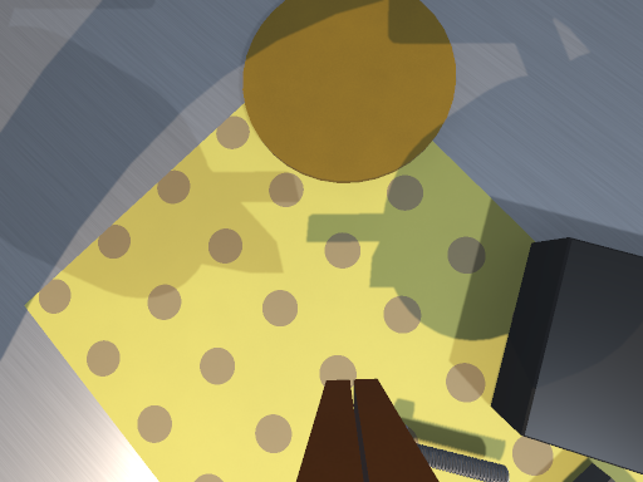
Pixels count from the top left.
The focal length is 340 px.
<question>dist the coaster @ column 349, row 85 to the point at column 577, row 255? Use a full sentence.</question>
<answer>The direct distance between the coaster @ column 349, row 85 and the point at column 577, row 255 works out to 0.122 meters.</answer>
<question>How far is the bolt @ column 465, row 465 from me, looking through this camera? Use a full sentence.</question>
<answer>The distance from the camera to the bolt @ column 465, row 465 is 0.139 meters.</answer>
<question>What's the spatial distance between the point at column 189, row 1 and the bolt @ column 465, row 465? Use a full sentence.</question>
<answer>As the crow flies, the point at column 189, row 1 to the bolt @ column 465, row 465 is 0.258 meters.</answer>
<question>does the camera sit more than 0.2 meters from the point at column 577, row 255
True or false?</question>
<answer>false</answer>
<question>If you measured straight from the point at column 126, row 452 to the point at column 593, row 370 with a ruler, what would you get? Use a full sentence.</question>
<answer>A straight line from the point at column 126, row 452 to the point at column 593, row 370 would be 0.204 meters long.</answer>
